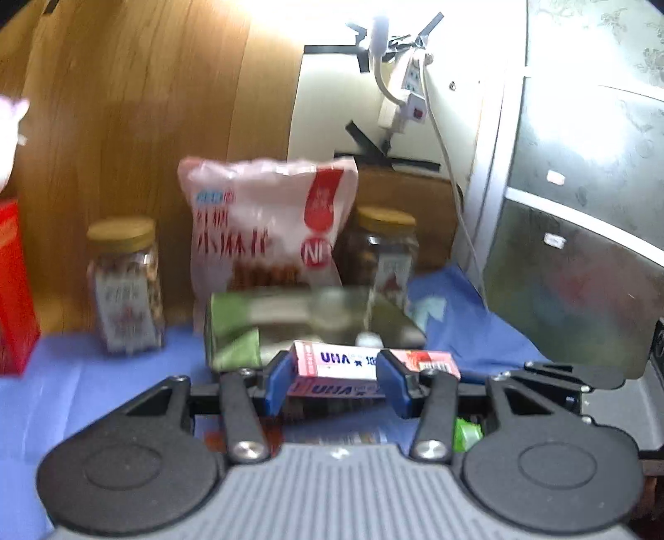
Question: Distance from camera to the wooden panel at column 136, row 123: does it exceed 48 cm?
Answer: Nope

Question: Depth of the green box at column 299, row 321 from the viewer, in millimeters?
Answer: 305 mm

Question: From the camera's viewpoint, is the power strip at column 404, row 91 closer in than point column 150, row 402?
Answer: Nope

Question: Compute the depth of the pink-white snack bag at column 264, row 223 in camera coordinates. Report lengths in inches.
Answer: 14.5 in

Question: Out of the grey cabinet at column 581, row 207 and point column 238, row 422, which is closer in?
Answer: Point column 238, row 422

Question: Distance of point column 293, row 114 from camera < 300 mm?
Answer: Nope

